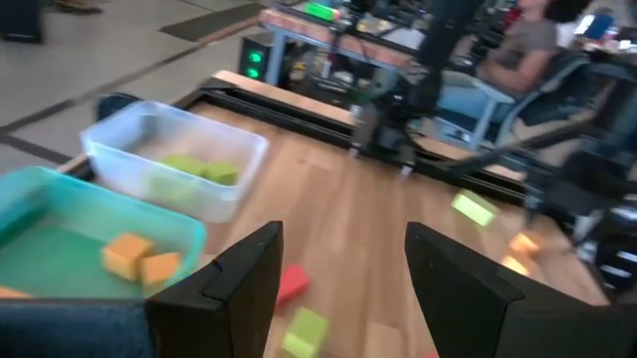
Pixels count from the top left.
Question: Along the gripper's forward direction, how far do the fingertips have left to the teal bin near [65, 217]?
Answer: ~20.1 cm

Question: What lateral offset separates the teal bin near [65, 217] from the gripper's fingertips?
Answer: left: 27.6 cm

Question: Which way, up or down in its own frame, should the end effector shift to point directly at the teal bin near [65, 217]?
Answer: down

